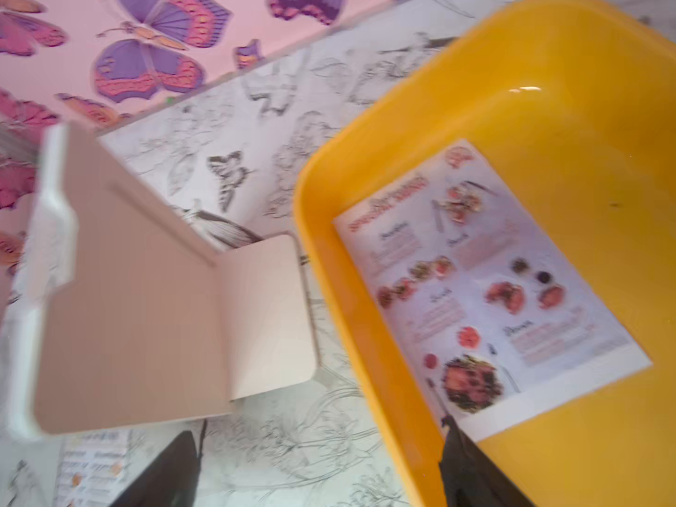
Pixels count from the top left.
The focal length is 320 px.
### Splitting the photo into two halves along a vertical line through the gripper, is the DIM SUM INN menu found in the left or right part?
right

### In the camera view, is neither 'the gripper is left of the DIM SUM INN menu' nor 'the DIM SUM INN menu is right of the gripper' false?
yes

### Measured horizontally, which side edge of the photo is a longer distance from the white menu holder @ (155,327): right or left?
right

